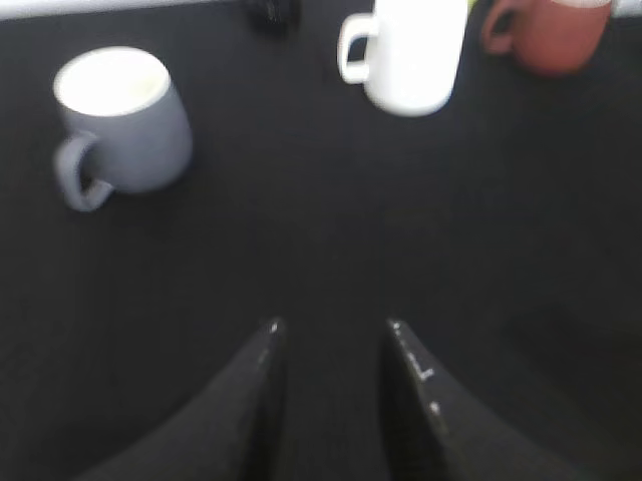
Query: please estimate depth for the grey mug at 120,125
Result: 0.342 meters.
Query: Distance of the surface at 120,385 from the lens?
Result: 0.286 meters.
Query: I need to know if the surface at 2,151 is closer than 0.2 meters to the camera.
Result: Nope.
